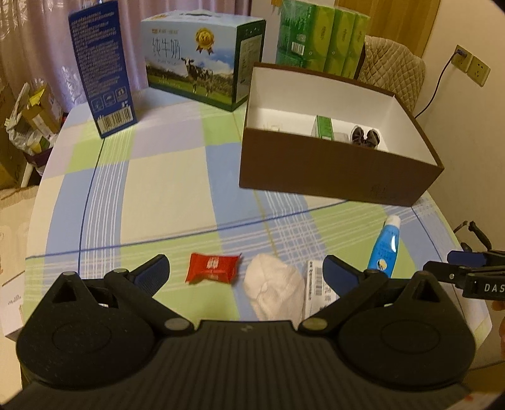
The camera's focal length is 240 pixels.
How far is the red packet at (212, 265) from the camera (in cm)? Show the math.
True size ≈ 3.2 cm
Opposite edges: (212, 280), (213, 254)
Size in the image = √((213 − 212)² + (280 − 254)²) = 26 px
Distance from the camera = focal length × true size ÷ size in the image = 240 × 3.2 ÷ 26 = 29.5 cm
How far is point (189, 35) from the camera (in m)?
0.387
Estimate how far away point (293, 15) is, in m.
0.372
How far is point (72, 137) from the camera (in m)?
0.419
